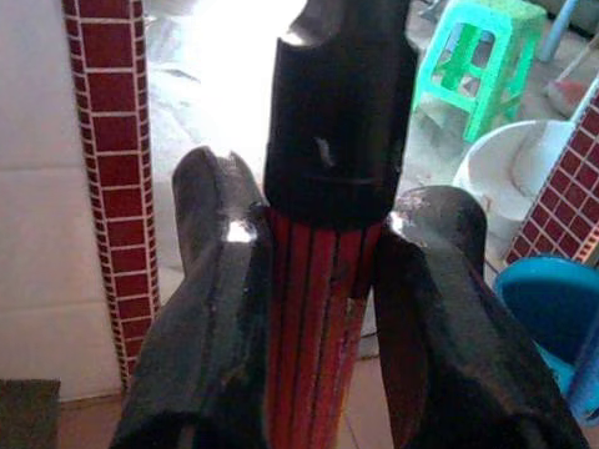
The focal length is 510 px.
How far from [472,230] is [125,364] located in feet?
2.712

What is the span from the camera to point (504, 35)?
4.918 feet

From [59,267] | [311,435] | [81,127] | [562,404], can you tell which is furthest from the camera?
[59,267]

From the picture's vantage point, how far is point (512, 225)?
1.287 metres

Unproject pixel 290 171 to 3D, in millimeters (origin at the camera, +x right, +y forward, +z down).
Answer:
(-1, 79, -8)

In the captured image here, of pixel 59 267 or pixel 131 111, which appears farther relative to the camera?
pixel 59 267

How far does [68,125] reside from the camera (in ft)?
1.729

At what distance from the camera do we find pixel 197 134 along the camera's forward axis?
1.502 metres

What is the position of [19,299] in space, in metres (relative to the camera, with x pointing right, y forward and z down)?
(-0.385, 0.691, 0.104)

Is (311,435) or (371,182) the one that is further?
(311,435)

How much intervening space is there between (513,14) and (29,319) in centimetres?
150.8

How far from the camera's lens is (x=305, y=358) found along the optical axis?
0.097m

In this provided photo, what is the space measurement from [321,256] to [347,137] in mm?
21

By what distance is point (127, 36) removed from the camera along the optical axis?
18.71 inches

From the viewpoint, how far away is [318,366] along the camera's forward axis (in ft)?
0.324

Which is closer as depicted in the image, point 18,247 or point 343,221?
point 343,221

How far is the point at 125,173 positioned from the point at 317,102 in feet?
1.787

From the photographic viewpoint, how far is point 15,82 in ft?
1.588

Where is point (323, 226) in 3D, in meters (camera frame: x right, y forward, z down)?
(0.004, 0.081, 0.000)

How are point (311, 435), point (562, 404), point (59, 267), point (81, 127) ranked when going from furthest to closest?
point (59, 267) → point (81, 127) → point (311, 435) → point (562, 404)

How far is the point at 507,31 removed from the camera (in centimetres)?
149.5

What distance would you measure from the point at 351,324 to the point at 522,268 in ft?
3.055
